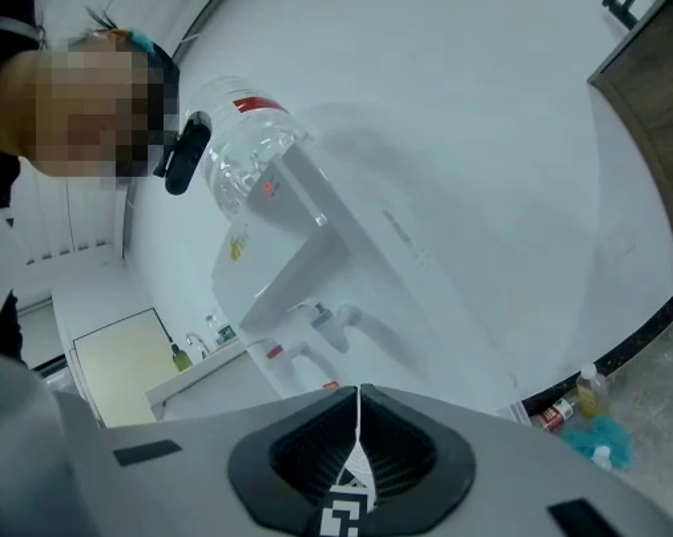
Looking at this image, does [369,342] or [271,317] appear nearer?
[369,342]

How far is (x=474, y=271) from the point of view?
41.1 centimetres

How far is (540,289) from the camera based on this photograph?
0.335m

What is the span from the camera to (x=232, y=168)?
33.5 centimetres

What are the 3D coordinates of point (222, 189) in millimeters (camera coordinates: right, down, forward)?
(-220, -153, 358)

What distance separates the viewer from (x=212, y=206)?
2.814 feet

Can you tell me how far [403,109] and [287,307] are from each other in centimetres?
53.8

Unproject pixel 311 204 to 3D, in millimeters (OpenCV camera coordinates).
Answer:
(-25, -63, 195)

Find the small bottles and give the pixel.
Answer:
(568, 407)

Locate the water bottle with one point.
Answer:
(244,158)

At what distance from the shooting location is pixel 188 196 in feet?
3.181

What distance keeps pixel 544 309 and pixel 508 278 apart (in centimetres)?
13.0

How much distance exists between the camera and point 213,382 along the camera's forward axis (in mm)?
588

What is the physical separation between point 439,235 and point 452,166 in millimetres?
169

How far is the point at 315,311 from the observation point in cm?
20.2

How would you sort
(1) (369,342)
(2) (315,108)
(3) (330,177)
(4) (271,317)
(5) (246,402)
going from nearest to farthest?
(3) (330,177)
(1) (369,342)
(4) (271,317)
(2) (315,108)
(5) (246,402)

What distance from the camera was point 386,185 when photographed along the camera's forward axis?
480 millimetres

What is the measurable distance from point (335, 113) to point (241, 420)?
0.675m

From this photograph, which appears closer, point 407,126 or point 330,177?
point 330,177
